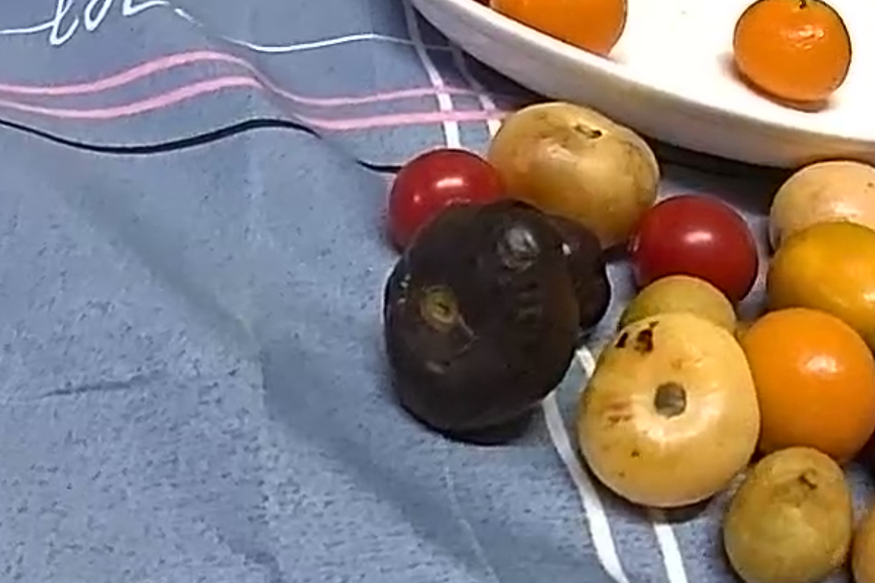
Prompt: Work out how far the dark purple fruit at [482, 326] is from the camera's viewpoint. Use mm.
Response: approximately 175mm

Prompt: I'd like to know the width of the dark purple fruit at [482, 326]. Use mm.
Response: approximately 40mm

